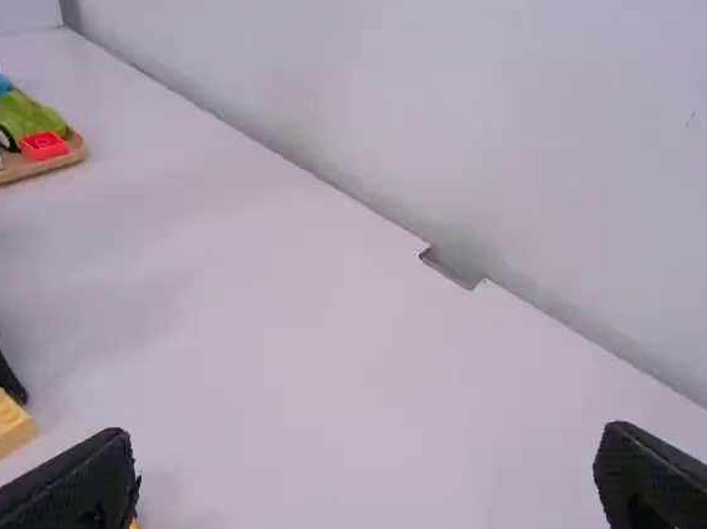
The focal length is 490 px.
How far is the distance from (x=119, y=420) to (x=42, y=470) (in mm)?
274

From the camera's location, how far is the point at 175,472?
297 millimetres

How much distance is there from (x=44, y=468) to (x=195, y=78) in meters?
0.698

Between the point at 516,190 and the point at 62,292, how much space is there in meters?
0.400

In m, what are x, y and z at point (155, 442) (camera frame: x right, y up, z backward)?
(-0.126, -0.114, -0.309)

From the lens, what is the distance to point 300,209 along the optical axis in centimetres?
52.6

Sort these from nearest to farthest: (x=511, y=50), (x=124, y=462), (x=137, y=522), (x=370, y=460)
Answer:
(x=124, y=462) → (x=137, y=522) → (x=370, y=460) → (x=511, y=50)

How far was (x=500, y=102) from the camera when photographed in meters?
0.430

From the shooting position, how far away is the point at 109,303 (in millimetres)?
389

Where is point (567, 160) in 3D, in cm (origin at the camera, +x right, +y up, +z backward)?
(18.3, 8.9, -41.3)

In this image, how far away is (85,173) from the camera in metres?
0.512

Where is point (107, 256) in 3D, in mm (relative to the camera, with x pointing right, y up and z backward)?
(-214, 7, -427)

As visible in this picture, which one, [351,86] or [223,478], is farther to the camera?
[351,86]

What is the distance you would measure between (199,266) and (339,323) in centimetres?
13.7

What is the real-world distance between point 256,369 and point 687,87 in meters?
0.371

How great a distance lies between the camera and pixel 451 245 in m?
0.527

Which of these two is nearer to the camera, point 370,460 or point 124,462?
point 124,462

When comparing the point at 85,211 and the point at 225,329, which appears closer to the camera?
the point at 225,329

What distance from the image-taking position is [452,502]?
310 millimetres

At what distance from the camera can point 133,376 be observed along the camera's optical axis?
34.3cm

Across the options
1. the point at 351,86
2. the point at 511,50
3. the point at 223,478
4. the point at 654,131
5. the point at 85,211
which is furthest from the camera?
the point at 351,86

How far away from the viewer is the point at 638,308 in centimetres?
42.6

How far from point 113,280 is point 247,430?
0.181 m
